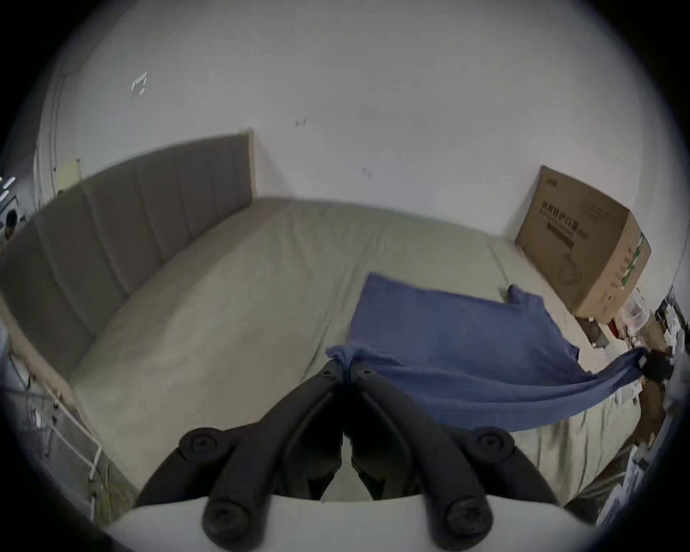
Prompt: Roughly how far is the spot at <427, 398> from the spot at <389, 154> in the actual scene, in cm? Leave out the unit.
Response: 93.3

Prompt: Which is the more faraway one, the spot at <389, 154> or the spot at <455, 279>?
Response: spot at <389, 154>

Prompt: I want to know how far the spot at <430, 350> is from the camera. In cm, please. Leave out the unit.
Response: 34.5

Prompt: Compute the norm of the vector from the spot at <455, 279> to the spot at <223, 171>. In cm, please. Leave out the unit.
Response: 95.8

